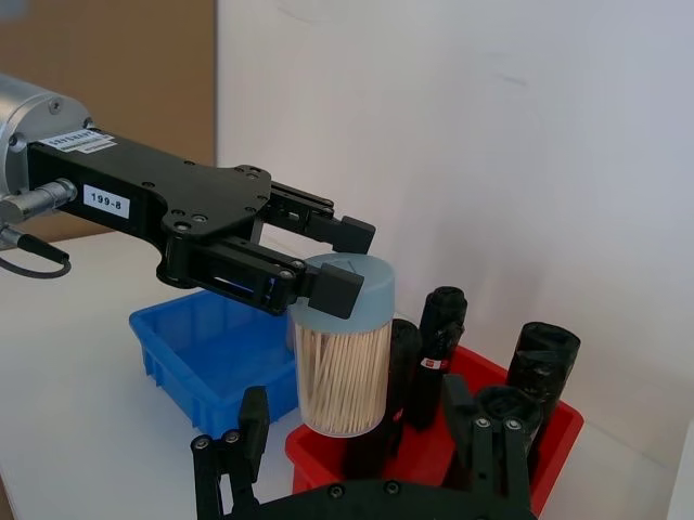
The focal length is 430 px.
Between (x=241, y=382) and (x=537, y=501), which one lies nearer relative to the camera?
(x=537, y=501)

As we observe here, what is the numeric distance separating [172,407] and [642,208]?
51.0 cm

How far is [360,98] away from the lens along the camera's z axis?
609 millimetres

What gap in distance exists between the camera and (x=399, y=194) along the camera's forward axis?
0.607 meters

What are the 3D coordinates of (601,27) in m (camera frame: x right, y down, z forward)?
(0.242, -0.221, 0.400)

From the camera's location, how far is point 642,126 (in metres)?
0.397

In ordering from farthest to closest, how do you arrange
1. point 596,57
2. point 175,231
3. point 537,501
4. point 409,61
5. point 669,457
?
1. point 409,61
2. point 669,457
3. point 596,57
4. point 537,501
5. point 175,231

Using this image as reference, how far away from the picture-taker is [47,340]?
1.649 ft

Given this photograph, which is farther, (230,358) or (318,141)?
(318,141)

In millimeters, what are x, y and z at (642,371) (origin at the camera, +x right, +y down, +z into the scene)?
(315, 117, 448)

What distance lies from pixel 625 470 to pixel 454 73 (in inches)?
18.80

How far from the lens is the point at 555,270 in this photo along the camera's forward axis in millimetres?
484

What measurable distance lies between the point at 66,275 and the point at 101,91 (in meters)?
0.309

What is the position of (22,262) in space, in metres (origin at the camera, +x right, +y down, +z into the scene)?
(-0.500, 0.003, 0.654)

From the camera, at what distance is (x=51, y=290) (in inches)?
23.02

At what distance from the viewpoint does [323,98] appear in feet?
2.153

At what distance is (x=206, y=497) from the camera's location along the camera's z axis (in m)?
0.122

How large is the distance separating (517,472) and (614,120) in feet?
1.329

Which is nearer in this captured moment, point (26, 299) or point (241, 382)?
point (241, 382)

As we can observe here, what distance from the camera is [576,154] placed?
44.1 cm

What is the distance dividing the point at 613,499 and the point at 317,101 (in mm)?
624

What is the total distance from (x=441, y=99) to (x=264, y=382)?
0.393 meters

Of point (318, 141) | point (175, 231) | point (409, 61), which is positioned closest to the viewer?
point (175, 231)
